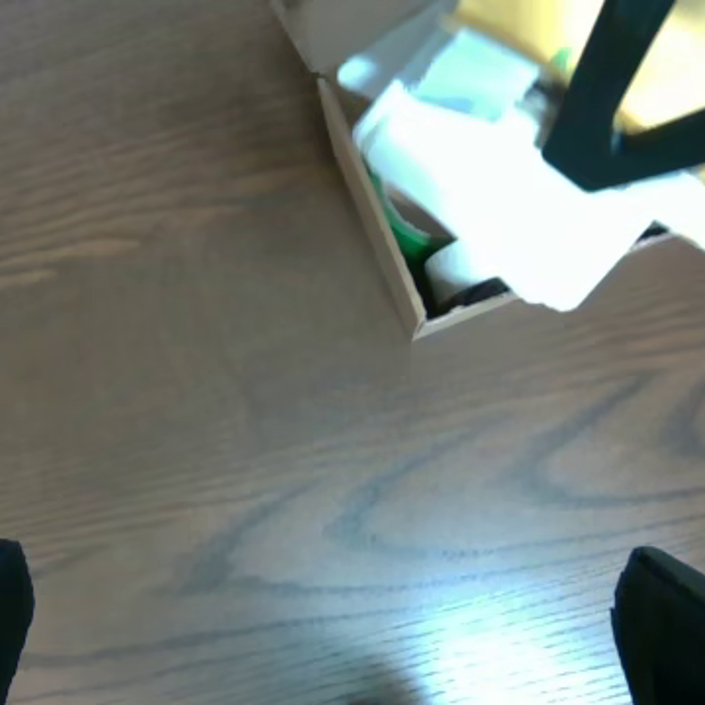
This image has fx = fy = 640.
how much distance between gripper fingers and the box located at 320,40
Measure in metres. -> 0.296 metres.
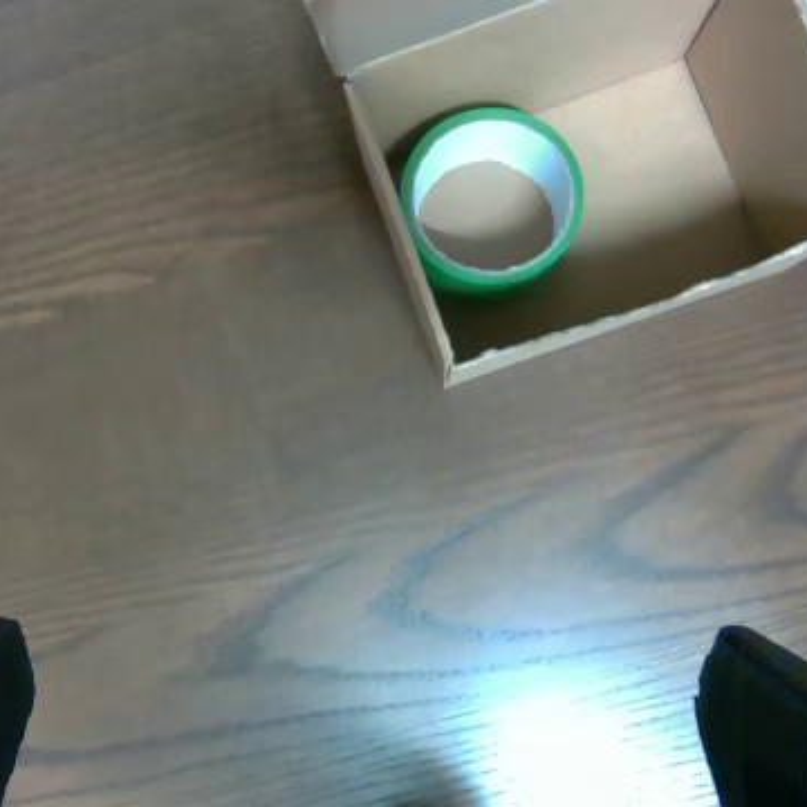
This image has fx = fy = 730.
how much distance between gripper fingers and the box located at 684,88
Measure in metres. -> 0.412 metres.
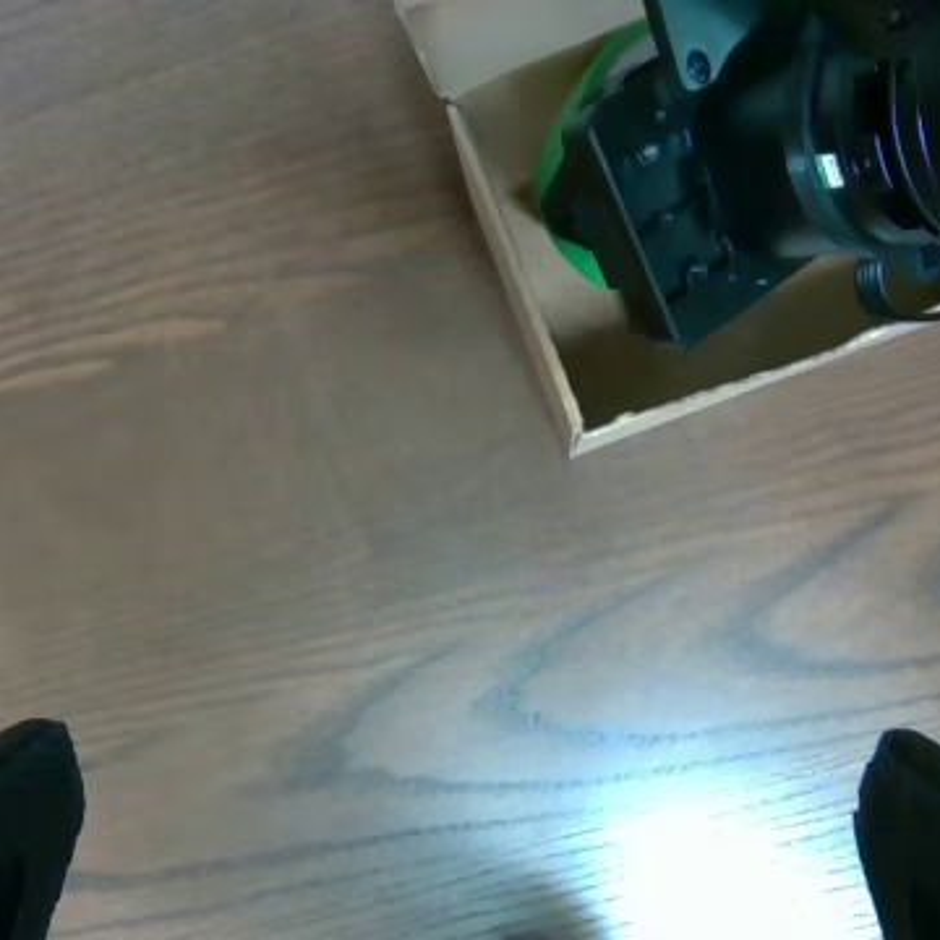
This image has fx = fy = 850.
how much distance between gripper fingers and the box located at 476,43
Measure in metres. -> 0.310 metres.
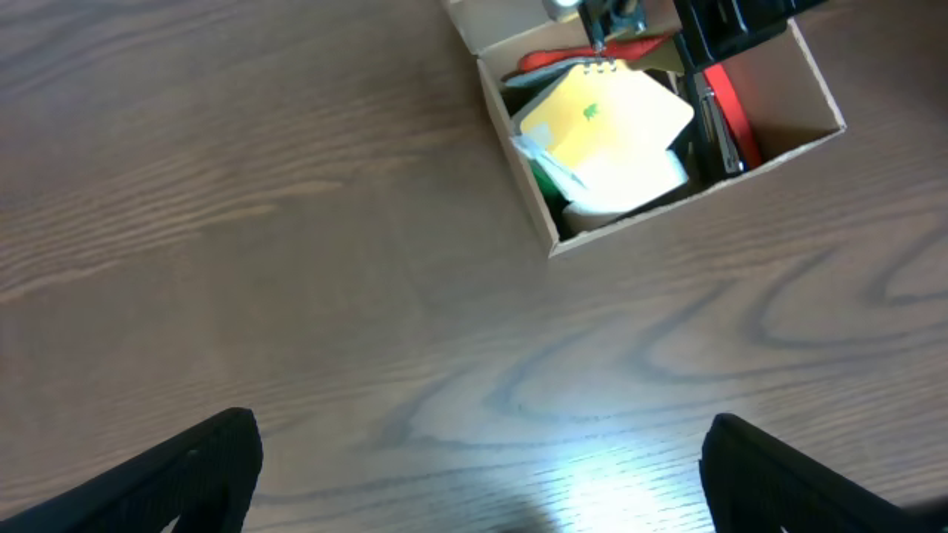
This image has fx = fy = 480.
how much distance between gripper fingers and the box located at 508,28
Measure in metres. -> 0.294 metres.
